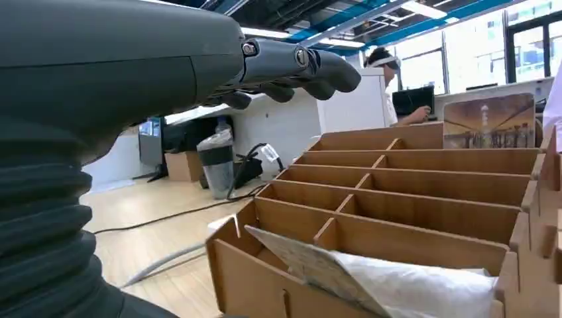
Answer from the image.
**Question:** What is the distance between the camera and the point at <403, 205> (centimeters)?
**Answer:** The camera is 17.9 centimeters from the point at <403, 205>.

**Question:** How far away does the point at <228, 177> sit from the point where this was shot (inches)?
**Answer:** The depth is 28.2 inches.

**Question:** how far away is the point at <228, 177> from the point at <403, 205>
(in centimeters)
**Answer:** My estimate is 58.1 centimeters.

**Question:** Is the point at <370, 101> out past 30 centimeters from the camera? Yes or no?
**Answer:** yes

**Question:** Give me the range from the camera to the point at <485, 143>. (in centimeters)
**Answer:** Around 19.7 centimeters.

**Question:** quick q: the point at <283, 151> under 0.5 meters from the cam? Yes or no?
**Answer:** no

